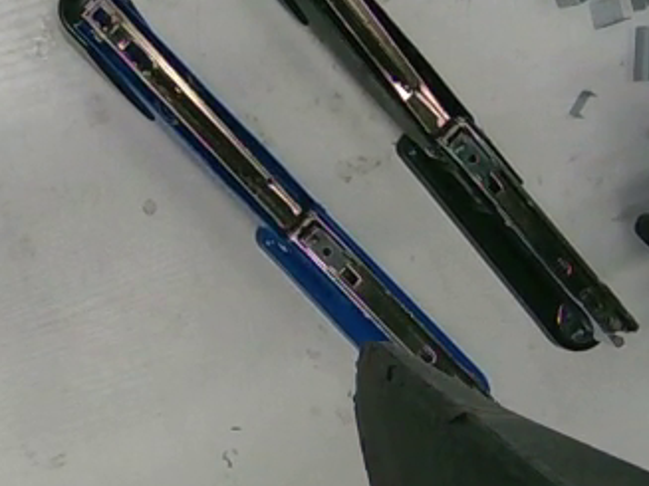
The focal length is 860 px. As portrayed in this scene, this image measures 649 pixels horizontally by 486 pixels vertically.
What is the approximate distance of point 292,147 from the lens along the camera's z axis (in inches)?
16.07

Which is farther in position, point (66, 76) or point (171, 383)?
point (171, 383)

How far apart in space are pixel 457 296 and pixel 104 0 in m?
0.23

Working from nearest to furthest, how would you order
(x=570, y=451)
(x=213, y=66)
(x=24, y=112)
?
1. (x=570, y=451)
2. (x=24, y=112)
3. (x=213, y=66)

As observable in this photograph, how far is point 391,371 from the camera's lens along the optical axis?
0.14 m

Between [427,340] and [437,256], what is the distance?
4.3 cm

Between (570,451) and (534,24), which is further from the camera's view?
(534,24)

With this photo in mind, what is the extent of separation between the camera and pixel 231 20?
0.39 m

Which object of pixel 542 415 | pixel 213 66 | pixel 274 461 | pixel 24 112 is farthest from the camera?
pixel 542 415

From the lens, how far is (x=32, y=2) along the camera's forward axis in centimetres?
35.2

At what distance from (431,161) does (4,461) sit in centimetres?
24.6

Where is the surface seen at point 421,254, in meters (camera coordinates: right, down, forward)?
(0.045, 0.006, 0.442)

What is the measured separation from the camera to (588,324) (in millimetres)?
463

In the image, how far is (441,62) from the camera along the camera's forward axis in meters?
0.43

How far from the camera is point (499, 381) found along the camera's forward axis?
0.47m

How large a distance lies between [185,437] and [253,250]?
9.6 centimetres

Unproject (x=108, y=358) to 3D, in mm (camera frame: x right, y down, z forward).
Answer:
(-100, 54, 389)

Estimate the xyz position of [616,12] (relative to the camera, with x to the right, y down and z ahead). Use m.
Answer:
(0.138, -0.112, 0.461)

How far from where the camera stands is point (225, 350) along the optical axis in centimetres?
41.1

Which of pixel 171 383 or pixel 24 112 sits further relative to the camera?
pixel 171 383

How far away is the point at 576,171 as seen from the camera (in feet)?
1.53

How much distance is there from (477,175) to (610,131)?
0.306ft

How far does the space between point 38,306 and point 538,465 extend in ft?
1.04
